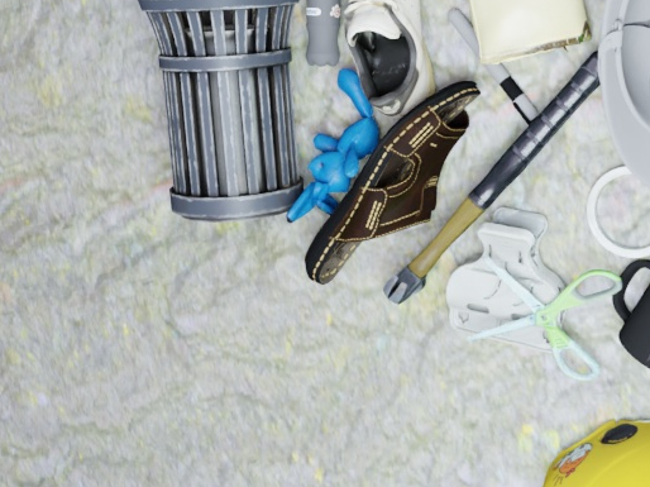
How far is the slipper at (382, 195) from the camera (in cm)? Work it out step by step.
Edge pixels: (462, 80), (327, 282)
Physical span parallel to the image plane ≈ 24.8 cm
Span in pixels = sqrt((462 - 327)^2 + (282 - 80)^2) = 243 px
Focal length ≈ 1160 px
Depth = focal length * physical span / span in pixels = 1160 * 24.8 / 243 = 118.4 cm
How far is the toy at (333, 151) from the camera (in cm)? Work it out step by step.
Edge pixels: (349, 68), (292, 222)
Physical span parallel to the image plane ≈ 17.2 cm
Span in pixels = sqrt((349 - 292)^2 + (222 - 68)^2) = 164 px
Depth = focal length * physical span / span in pixels = 1160 * 17.2 / 164 = 121.7 cm
